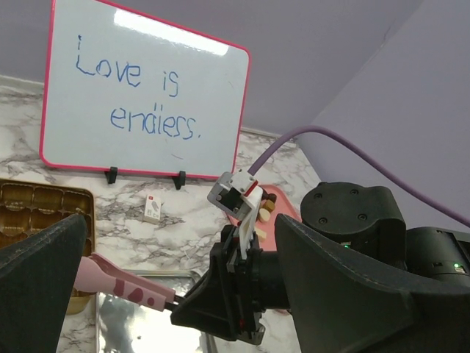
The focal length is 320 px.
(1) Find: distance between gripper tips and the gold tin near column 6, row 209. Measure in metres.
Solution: 0.394 m.
